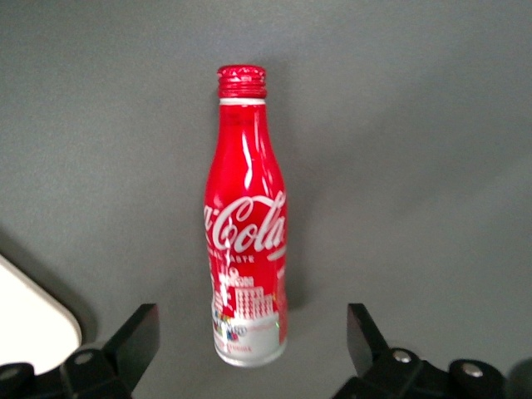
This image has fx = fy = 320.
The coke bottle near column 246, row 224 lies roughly 4.6 centimetres from the fingertips.
